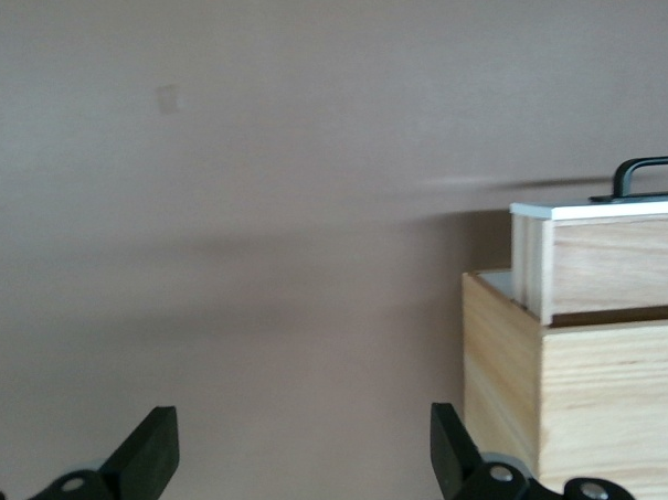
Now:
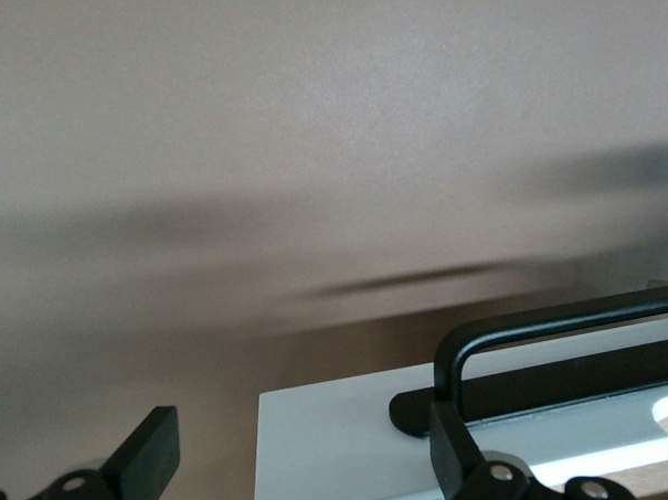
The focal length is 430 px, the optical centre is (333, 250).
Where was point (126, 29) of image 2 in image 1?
[420, 26]
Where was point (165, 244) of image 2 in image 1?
[423, 151]
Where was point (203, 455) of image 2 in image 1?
[424, 289]
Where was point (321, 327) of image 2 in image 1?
[507, 210]
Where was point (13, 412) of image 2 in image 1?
[325, 246]
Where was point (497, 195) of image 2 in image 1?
[628, 132]
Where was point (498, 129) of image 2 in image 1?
[632, 88]
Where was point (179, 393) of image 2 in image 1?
[417, 245]
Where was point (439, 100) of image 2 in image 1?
[595, 69]
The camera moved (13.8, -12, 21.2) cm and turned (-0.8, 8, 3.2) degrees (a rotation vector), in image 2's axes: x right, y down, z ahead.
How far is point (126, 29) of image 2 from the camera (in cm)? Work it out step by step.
Same point in image 1: (420, 26)
Lens distortion: small
With the camera's turn undone = (420, 26) rotated by (0.8, -8, -3.2) degrees = (347, 19)
Parallax in x = 347 - 126 = 221 px
Pixels from centre = 347 - 333 = 14 px
Depth = (focal length * move right - pixels from centre * move ahead) / parallax = (430 * 13.8 - 14 * 21.2) / 221 = (5934 - 296.8) / 221 = 5637.2 / 221 = 25.5 cm
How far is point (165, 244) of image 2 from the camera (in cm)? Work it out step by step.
Same point in image 1: (423, 151)
Lens distortion: small
With the camera's turn undone = (423, 151) rotated by (0.8, -8, -3.2) degrees = (356, 143)
Parallax in x = 356 - 165 = 191 px
Pixels from centre = 356 - 333 = 23 px
Depth = (focal length * move right - pixels from centre * move ahead) / parallax = (430 * 13.8 - 23 * 21.2) / 191 = (5934 - 487.6) / 191 = 5446.4 / 191 = 28.5 cm
